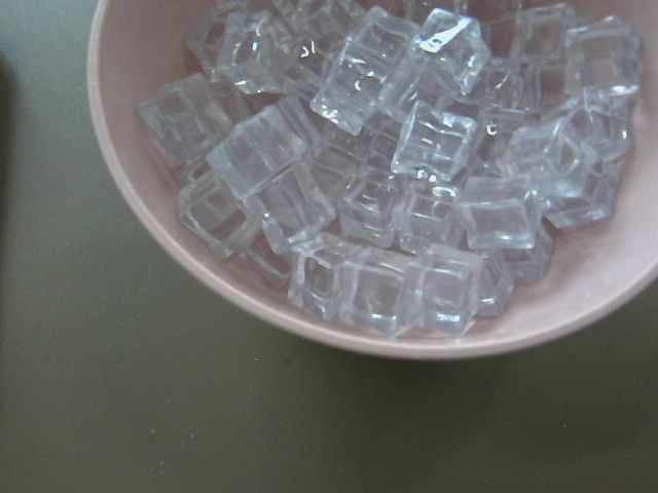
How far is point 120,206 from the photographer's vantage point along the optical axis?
23.7 cm

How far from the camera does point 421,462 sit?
205mm

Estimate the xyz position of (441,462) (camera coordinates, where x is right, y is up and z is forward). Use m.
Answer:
(0.048, -0.092, 0.205)

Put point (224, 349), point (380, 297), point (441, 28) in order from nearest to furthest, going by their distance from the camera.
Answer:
point (380, 297)
point (441, 28)
point (224, 349)

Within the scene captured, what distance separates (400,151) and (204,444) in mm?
147

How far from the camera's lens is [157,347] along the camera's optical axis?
21.6 cm

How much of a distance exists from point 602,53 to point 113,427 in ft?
0.816

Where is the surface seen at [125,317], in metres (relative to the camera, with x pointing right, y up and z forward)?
(-0.094, -0.032, 0.220)

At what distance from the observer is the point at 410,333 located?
16.8cm

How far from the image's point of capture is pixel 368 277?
0.168 m

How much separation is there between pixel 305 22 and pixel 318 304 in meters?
0.116

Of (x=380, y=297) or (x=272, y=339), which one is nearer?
(x=380, y=297)

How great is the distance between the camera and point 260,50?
18.8cm

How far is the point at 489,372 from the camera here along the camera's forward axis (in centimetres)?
21.8

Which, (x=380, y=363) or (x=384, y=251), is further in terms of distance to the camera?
(x=380, y=363)

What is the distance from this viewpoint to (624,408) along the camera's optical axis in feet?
0.703

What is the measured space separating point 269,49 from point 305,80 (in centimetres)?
1.8

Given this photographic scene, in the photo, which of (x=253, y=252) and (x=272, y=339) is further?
(x=272, y=339)

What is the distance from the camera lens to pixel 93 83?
0.467ft

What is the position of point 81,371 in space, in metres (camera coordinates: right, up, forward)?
(-0.110, -0.054, 0.212)

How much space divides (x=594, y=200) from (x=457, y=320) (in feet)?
0.237

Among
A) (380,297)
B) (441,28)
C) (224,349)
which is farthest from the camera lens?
(224,349)

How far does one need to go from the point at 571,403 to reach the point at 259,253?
0.154 metres
